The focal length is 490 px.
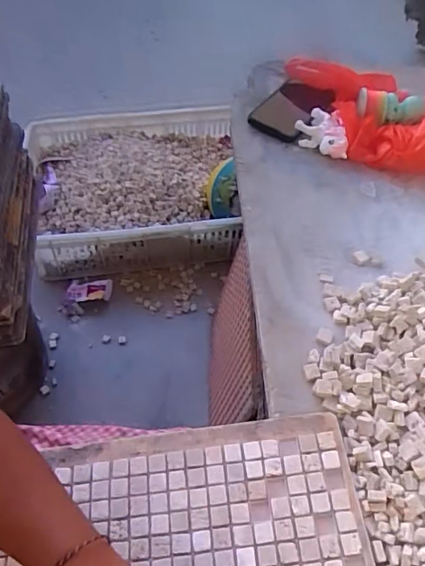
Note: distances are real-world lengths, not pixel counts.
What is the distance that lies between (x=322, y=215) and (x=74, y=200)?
65.2cm

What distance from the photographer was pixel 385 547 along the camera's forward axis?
0.398 metres

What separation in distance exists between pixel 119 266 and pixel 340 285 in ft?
2.213

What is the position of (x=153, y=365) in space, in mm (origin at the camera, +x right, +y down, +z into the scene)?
(-125, 174, 1032)

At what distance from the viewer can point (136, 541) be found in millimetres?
405

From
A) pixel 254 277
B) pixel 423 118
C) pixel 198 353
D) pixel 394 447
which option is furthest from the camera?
pixel 198 353

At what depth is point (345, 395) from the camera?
47.8cm

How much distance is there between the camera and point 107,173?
110.2 centimetres

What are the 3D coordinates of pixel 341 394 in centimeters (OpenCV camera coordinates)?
(12.8, 11.0, 48.0)

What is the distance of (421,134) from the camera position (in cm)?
66.2

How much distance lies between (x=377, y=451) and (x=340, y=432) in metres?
0.039

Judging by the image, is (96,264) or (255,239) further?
(96,264)

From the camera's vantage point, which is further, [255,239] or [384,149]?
[384,149]

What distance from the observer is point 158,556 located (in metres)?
0.397

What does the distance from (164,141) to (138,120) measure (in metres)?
0.084

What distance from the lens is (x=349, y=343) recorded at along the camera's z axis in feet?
1.690

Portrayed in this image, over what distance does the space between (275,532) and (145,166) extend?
88.5cm

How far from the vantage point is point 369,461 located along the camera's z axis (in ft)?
1.428

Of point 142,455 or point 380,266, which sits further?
point 380,266

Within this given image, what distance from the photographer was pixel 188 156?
1237 millimetres

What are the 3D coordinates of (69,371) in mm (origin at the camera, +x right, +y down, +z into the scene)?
(-289, 180, 993)

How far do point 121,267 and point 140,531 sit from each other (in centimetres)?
78.3

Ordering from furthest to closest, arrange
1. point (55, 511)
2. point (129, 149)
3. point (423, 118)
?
1. point (129, 149)
2. point (423, 118)
3. point (55, 511)
